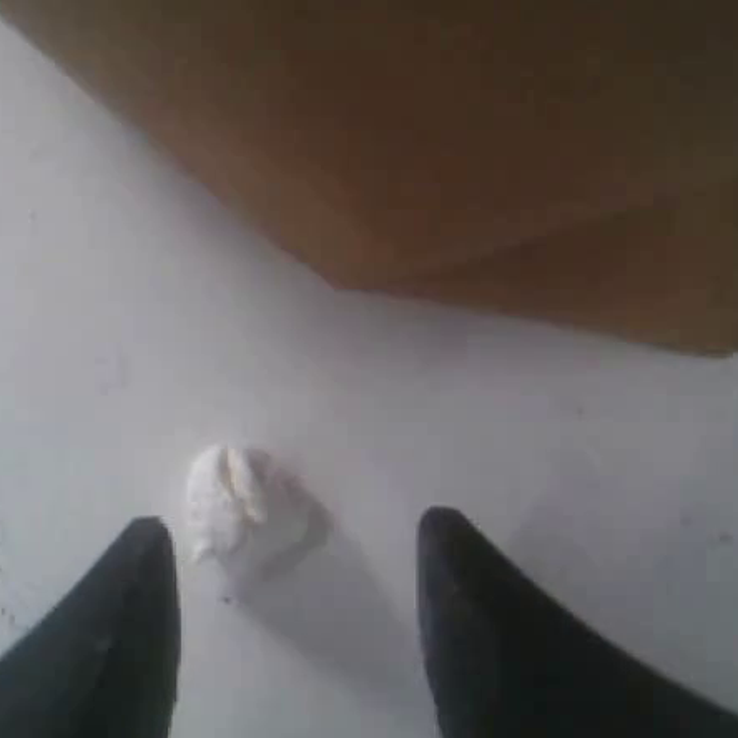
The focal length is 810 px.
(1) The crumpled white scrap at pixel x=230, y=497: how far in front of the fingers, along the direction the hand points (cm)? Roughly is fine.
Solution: 3 cm
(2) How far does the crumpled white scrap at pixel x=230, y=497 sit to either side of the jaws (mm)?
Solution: left 16 mm
